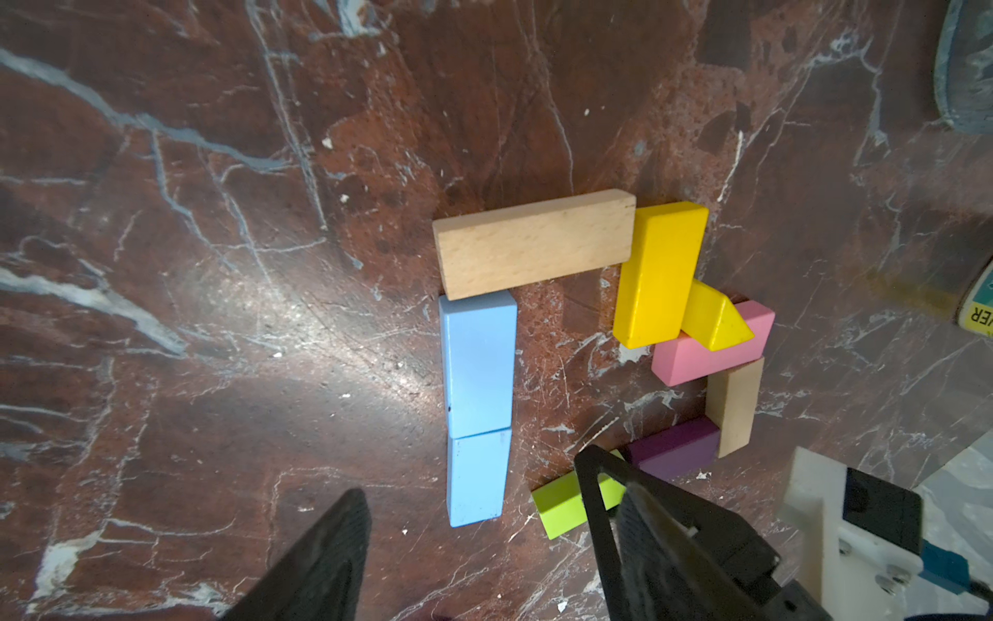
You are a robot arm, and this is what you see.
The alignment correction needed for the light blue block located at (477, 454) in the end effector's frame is 8 millimeters to the left and 44 millimeters down.
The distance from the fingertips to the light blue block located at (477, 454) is 72 millimeters.
